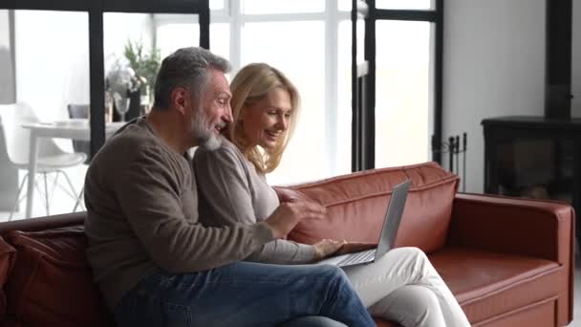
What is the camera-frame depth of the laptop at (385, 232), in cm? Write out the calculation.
Opposite edges: (411, 180), (327, 264)
Actual size across the view ≈ 36.0 cm
Apparent size = √((411 − 327)² + (264 − 180)²) = 119 px
Focal length ≈ 910 px
Distance from the camera = focal length × actual size ÷ apparent size = 910 × 36.0 ÷ 119 = 275.3 cm
